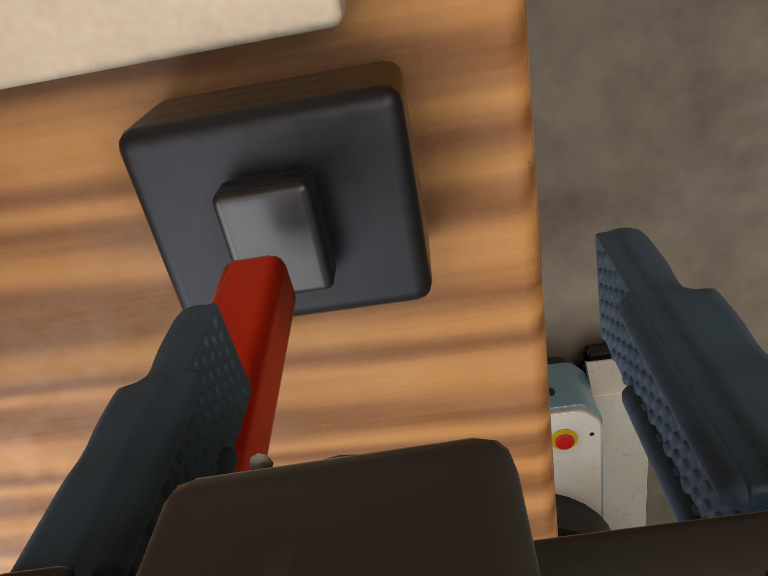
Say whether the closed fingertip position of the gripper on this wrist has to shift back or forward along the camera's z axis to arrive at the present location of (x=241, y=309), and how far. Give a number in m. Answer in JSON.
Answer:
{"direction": "forward", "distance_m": 0.047}

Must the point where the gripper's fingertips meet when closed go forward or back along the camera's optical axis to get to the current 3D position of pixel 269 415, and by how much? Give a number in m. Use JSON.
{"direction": "forward", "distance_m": 0.029}

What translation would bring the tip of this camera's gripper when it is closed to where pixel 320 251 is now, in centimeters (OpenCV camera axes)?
(-3.2, -2.2, 10.4)

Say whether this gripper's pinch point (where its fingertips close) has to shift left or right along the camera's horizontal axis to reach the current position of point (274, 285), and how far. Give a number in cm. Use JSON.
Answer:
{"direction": "left", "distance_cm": 4.3}

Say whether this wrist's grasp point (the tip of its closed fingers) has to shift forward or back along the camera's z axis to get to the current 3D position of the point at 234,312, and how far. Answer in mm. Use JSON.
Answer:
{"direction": "forward", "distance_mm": 46}

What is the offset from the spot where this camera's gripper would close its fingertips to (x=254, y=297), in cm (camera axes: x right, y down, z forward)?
(-4.8, -0.4, 5.1)

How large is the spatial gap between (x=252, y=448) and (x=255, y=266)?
74mm

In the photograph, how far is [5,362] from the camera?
0.40 metres

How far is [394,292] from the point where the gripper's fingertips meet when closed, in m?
0.14

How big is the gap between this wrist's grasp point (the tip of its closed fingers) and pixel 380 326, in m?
0.22

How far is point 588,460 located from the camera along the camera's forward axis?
1153mm

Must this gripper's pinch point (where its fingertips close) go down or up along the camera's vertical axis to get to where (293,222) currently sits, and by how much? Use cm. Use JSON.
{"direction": "up", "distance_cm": 3.3}

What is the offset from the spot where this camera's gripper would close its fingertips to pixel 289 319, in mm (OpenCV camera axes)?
(-39, 4, 65)

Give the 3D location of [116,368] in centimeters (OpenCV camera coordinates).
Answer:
(-16.4, 4.9, 39.6)

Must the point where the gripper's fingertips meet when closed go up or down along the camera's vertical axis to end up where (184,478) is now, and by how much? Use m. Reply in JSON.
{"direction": "down", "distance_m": 0.030}

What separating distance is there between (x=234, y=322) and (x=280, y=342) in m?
0.02

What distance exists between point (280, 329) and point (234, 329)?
0.059ft

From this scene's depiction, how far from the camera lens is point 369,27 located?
0.29 metres

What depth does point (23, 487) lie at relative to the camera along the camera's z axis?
0.45 metres

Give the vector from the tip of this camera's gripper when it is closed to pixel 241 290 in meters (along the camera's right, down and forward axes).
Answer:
(-0.054, -0.006, 0.055)
